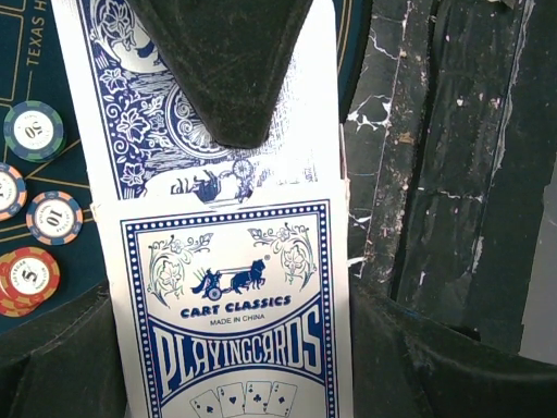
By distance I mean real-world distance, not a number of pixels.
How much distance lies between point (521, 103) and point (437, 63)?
81mm

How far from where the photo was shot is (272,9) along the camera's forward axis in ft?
0.293

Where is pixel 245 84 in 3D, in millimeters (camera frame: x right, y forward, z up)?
(-8, 97, 28)

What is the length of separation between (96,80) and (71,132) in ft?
0.749

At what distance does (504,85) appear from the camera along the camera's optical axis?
0.376 meters

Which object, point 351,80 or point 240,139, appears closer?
point 240,139

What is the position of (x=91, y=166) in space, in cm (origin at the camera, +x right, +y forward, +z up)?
(-4.6, 10.3, 1.1)

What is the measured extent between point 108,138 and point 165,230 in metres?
0.027

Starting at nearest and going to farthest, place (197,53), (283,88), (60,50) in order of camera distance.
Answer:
(197,53)
(283,88)
(60,50)

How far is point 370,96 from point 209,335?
0.284 m

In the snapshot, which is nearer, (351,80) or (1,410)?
(1,410)

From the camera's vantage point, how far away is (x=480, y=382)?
6.1 cm

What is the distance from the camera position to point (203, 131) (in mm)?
108

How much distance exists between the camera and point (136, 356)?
4.31 inches

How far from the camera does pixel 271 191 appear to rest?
0.370 feet

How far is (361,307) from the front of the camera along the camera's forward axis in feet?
0.384

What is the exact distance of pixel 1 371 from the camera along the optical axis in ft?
0.192

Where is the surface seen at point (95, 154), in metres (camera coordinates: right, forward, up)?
(-0.045, 0.103, 0.014)

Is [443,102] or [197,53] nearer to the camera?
[197,53]

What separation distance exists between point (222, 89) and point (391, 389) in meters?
0.077

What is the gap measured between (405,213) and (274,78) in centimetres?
29.5

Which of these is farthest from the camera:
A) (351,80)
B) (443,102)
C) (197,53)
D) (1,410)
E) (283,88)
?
(443,102)

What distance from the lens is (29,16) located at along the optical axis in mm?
292
